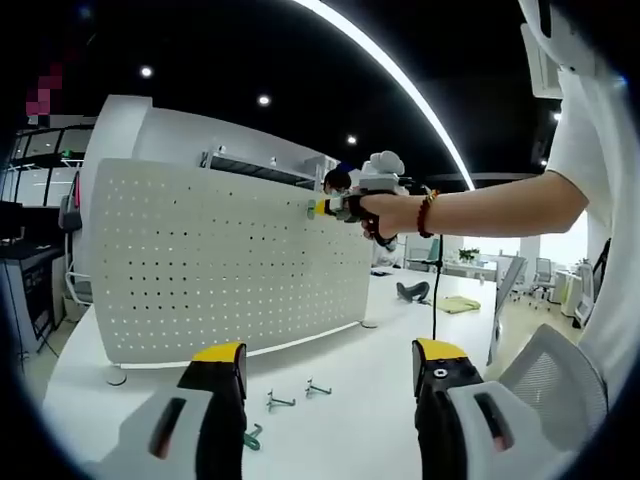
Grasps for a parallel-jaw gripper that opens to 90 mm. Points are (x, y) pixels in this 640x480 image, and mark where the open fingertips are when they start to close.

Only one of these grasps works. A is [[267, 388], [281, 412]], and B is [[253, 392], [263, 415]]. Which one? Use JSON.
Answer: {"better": "A", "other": "misses"}

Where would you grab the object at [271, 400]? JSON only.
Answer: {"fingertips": [[266, 389], [280, 411]]}

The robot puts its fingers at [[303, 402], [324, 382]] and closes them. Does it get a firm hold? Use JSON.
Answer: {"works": true}

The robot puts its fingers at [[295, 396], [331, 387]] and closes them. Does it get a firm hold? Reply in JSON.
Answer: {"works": false, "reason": "slips"}

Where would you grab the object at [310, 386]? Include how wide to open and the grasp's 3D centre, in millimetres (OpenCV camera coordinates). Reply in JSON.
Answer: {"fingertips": [[309, 377], [318, 400]], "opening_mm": 67, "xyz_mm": [-21, 251, 308]}

